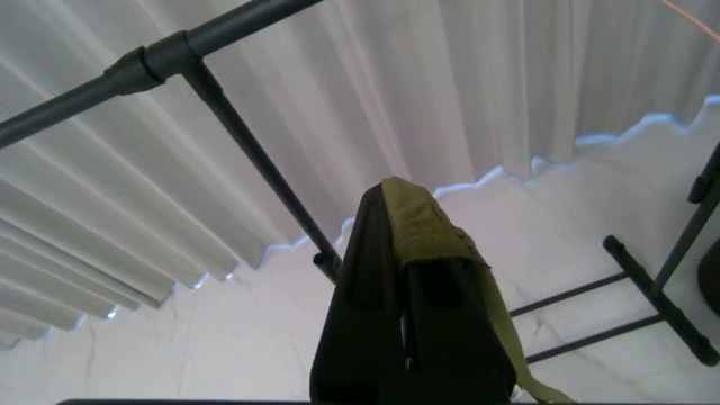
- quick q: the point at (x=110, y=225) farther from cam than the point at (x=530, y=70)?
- Yes
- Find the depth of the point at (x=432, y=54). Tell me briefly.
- 1.09m, roughly.
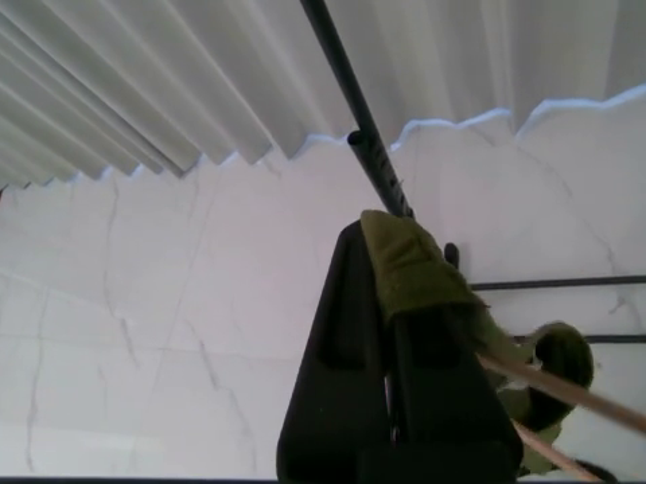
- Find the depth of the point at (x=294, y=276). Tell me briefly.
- 1.42m, roughly.
